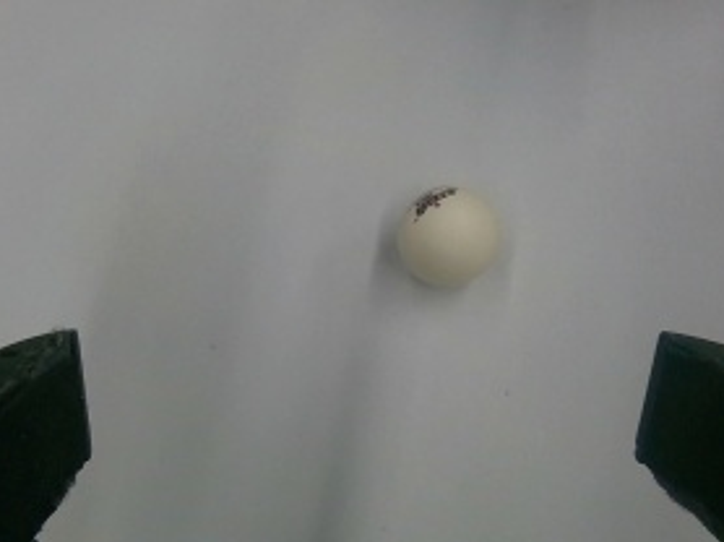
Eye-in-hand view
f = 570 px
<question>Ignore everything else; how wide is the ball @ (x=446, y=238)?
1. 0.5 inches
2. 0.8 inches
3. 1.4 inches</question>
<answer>3.</answer>
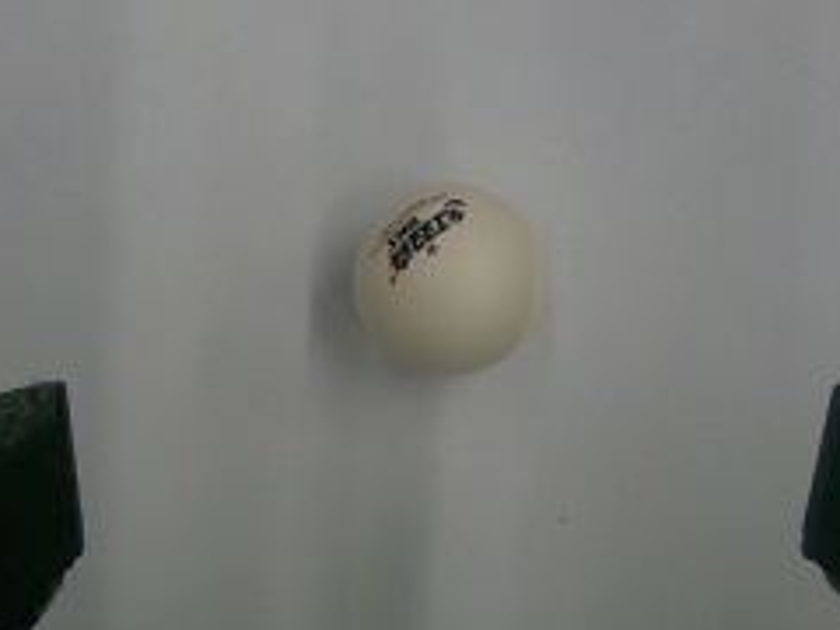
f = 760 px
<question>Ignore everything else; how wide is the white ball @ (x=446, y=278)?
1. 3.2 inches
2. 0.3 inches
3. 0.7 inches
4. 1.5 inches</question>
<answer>4.</answer>
